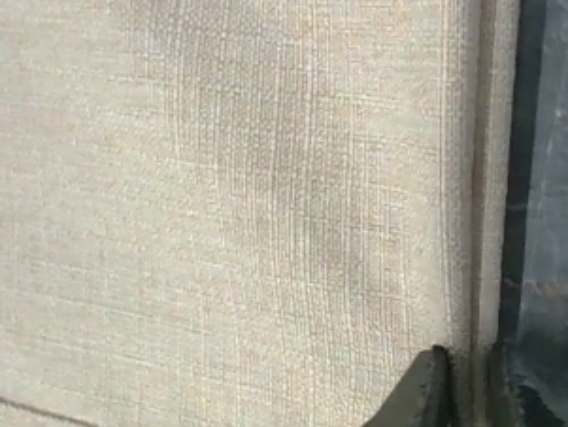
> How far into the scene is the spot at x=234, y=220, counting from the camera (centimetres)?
17.1cm
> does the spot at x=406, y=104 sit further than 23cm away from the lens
No
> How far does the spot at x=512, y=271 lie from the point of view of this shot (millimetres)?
145mm
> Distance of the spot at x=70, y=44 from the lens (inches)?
7.5in
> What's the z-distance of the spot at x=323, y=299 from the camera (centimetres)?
16.2cm
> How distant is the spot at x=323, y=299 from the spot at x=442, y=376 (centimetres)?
4.0cm
